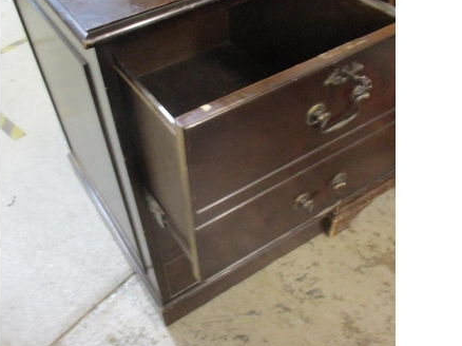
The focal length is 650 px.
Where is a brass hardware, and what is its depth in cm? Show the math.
Pixel: (355, 97)
Endpoints: (318, 128), (363, 66)
Apparent size = sqrt((363 - 318)^2 + (128 - 66)^2) = 77 px
Actual size ≈ 12.2 cm
Distance = focal length * actual size / apparent size = 650 * 12.2 / 77 = 103.0 cm
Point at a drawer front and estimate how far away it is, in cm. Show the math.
Pixel: (285, 125)
Endpoints: (190, 177), (392, 63)
Apparent size = sqrt((392 - 190)^2 + (177 - 63)^2) = 232 px
Actual size ≈ 35.9 cm
Distance = focal length * actual size / apparent size = 650 * 35.9 / 232 = 100.6 cm
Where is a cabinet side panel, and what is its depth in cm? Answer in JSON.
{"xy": [76, 108], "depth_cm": 127.8}
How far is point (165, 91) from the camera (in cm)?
133.3
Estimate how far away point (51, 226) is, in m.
1.680
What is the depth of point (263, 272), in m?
1.520
